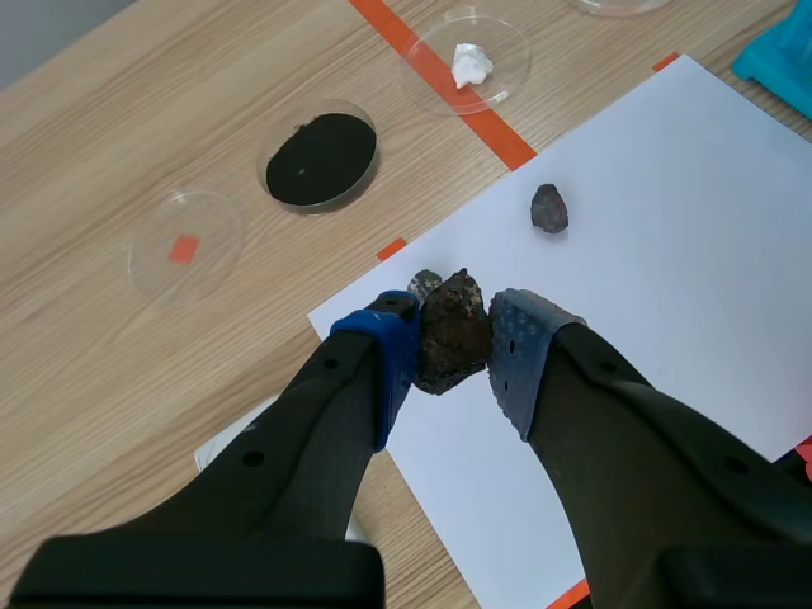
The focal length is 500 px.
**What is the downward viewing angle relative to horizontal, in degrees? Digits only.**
65

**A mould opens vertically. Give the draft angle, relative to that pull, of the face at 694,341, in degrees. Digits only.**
90

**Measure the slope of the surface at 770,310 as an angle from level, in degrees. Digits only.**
0

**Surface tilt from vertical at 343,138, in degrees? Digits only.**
88

